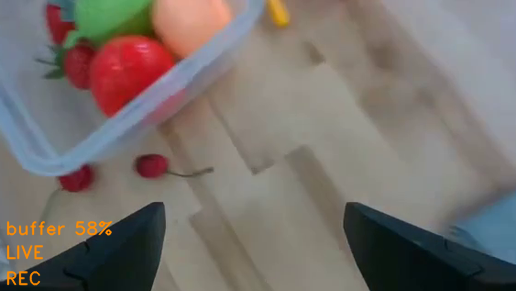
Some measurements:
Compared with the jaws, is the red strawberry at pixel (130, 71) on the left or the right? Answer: left
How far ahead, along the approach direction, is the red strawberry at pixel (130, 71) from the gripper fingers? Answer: 96 mm
